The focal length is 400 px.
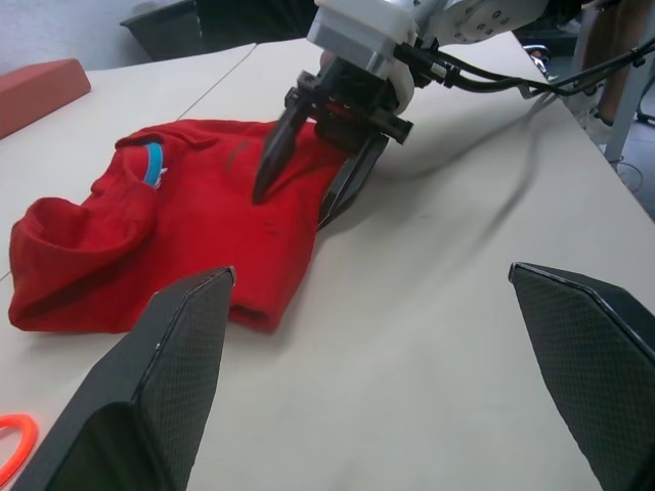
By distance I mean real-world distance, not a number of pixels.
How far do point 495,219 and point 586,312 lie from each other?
16.6 cm

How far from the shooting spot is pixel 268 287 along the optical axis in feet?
0.643

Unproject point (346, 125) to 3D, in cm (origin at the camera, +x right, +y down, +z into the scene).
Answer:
(1.3, -7.5, 25.2)

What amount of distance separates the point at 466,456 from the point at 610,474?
2.98 inches

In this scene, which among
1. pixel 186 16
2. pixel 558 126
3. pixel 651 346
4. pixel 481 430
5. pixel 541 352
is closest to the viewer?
pixel 651 346

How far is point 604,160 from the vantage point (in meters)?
0.260

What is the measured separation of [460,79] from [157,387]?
0.725 feet

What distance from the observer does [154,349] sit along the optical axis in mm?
62

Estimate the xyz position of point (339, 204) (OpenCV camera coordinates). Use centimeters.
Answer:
(0.9, -2.5, 24.3)

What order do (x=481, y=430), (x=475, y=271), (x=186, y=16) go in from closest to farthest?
(x=481, y=430)
(x=475, y=271)
(x=186, y=16)

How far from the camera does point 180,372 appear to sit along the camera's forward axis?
6.7 cm

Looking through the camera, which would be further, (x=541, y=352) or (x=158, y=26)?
(x=158, y=26)

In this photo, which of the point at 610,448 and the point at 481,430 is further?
the point at 481,430

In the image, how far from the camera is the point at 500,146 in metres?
0.291

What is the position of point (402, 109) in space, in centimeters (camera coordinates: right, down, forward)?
(5.0, -8.7, 25.9)

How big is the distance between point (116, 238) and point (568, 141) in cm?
30.3

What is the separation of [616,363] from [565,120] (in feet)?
0.989

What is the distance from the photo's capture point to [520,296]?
0.321ft

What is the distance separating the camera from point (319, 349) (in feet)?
0.591

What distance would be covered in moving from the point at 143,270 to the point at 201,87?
423 mm

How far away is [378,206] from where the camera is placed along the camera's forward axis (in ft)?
0.838

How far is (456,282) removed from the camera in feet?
0.638
